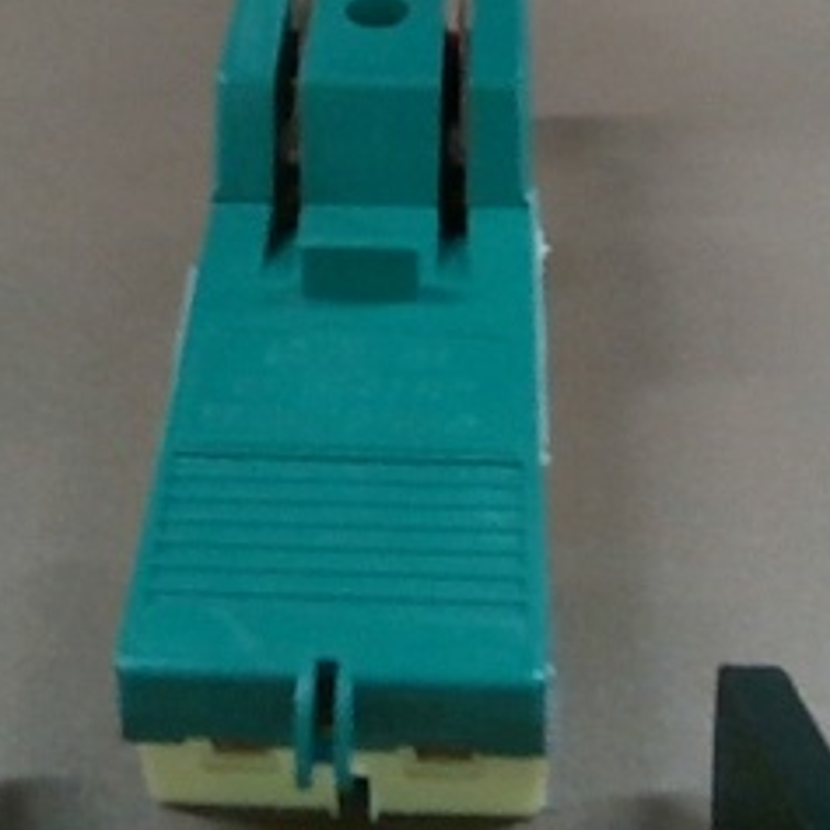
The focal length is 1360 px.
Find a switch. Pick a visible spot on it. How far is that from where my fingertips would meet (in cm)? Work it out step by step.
Where the fingertips would meet: at (314, 741), depth ≈ 16.4 cm
Switch: at (358, 429), depth ≈ 15.2 cm
Ahead = object depth − fingertip depth = 15.2 − 16.4 = -1.2 cm
Right of the fingertips ≈ 0.6 cm
Down from the fingertips ≈ -4.0 cm
Distance = √(ahead² + right² + down²) = √((-1.2)² + 0.6² + (-4.0)²) = 4.2 cm
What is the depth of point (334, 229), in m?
0.170
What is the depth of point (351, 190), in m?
0.177
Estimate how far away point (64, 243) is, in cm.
22.0
